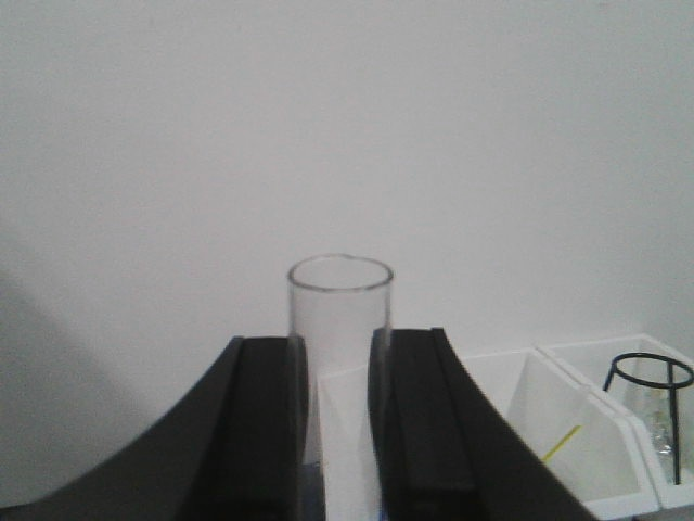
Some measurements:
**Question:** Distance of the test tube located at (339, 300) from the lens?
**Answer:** Roughly 11.0 centimeters.

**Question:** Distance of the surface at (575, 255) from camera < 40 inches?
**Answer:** Yes.

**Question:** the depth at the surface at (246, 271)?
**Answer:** I'd estimate 62.3 centimeters.

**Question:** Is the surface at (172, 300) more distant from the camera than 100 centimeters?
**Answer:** No.

